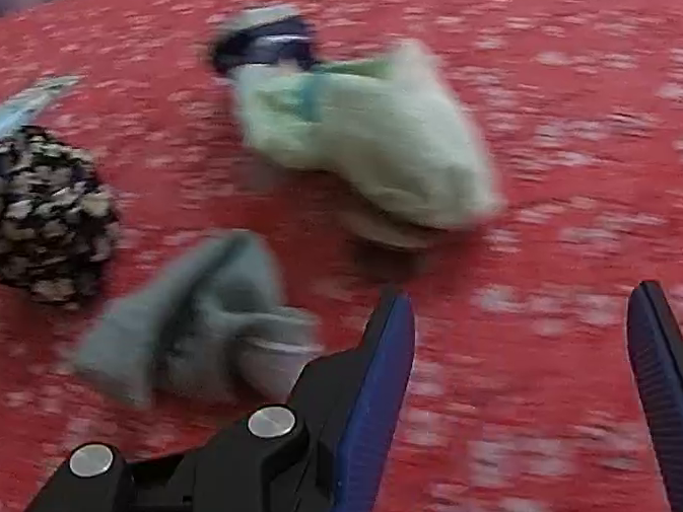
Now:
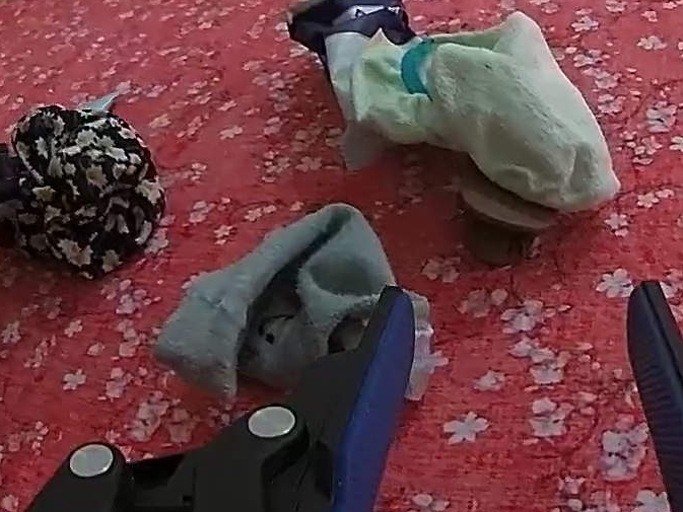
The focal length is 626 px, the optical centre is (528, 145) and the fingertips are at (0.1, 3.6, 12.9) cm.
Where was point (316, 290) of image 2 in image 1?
[213, 311]
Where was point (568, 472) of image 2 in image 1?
[446, 480]
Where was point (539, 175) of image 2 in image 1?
[416, 197]
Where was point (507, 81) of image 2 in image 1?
[384, 107]
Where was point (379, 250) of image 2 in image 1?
[272, 272]
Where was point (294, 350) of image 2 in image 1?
[201, 365]
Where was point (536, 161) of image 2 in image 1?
[411, 184]
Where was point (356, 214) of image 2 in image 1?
[255, 238]
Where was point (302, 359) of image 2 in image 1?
[206, 374]
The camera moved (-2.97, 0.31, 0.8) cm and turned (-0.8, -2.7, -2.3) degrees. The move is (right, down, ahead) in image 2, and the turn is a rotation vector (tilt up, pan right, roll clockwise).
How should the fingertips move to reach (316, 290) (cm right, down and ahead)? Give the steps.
Match in image 1: (213, 311)
Lens distortion: too large to triangulate
Depth ≈ 16.3 cm
Right of the camera ≈ -5.9 cm
Down from the camera ≈ 4.0 cm
Offset = (right, down, depth) − fingertips = (-5.9, 4.0, 16.3) − (0.1, 3.6, 12.9) = (-6.0, 0.4, 3.4) cm
Is that point where the fingertips would close? no
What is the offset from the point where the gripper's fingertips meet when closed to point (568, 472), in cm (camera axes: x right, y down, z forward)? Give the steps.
Match in image 1: (446, 480)
Lens distortion: too large to triangulate
Depth ≈ 14.5 cm
Right of the camera ≈ 1.0 cm
Down from the camera ≈ 8.4 cm
Offset = (right, down, depth) − fingertips = (1.0, 8.4, 14.5) − (0.1, 3.6, 12.9) = (0.9, 4.8, 1.6) cm
Is that point where the fingertips would close? no
